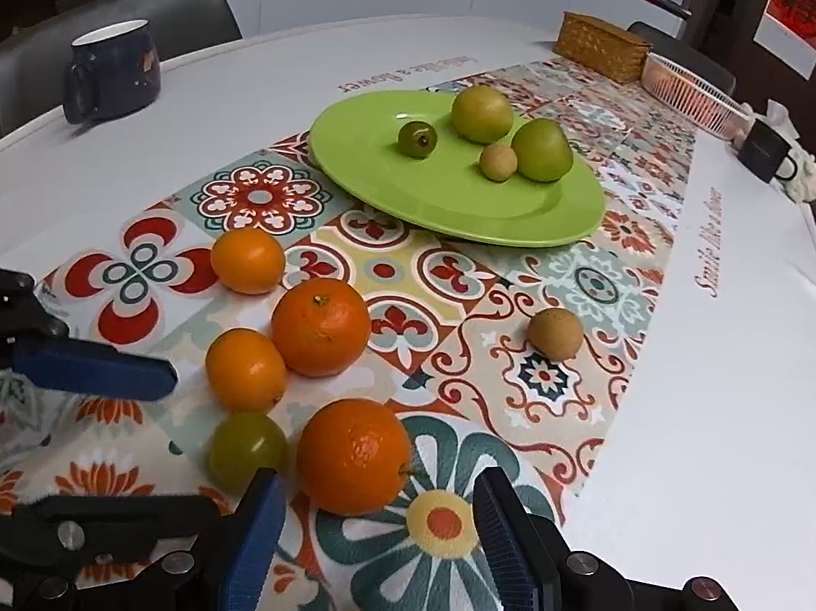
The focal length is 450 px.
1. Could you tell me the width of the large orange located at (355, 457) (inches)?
Somewhere near 1.5 in.
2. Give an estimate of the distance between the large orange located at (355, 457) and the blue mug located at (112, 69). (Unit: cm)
I'd say 39.7 cm.
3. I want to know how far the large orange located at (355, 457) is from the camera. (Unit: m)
Estimated at 0.138 m.
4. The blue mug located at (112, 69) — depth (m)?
I'd estimate 0.284 m.
